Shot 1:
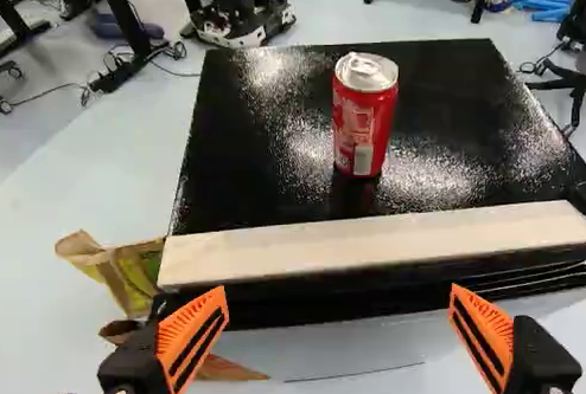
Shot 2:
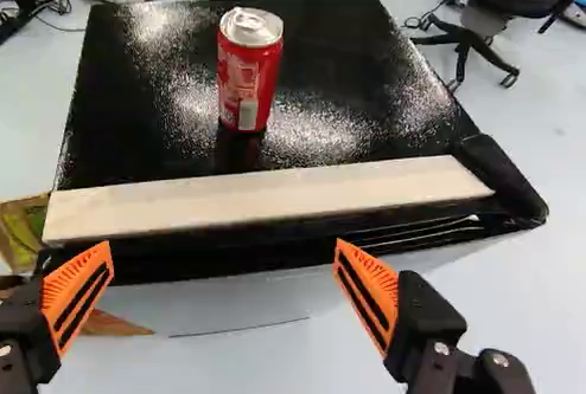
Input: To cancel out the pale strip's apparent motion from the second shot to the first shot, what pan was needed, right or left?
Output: right
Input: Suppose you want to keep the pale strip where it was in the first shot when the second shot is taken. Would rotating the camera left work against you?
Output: no
